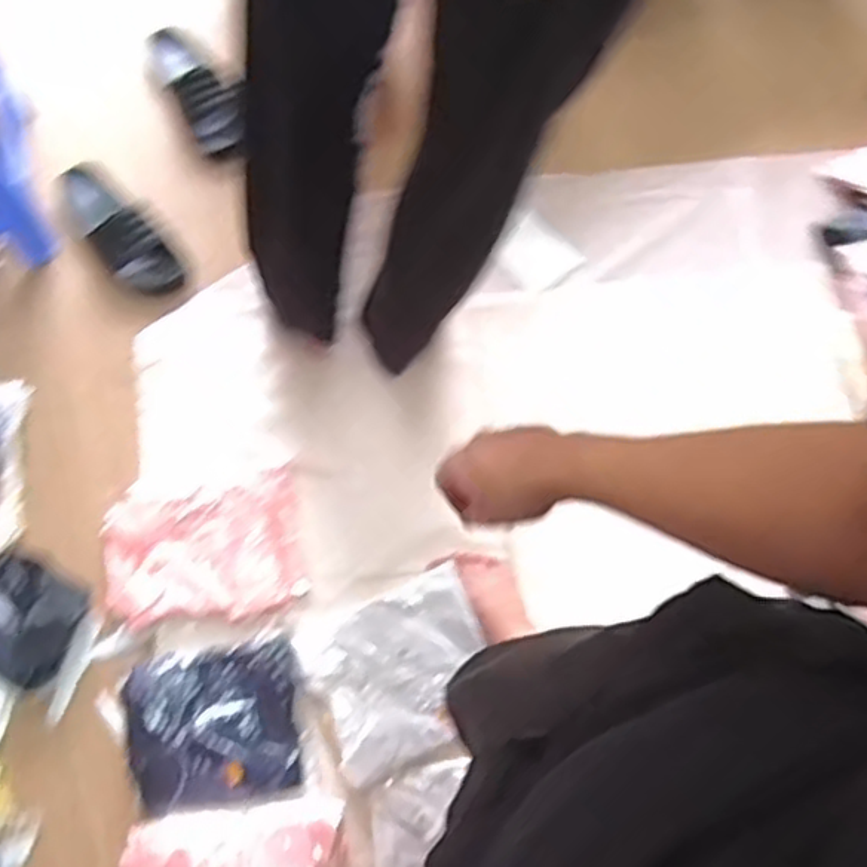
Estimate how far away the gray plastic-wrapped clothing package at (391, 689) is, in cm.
126.3
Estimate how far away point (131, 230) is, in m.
1.44
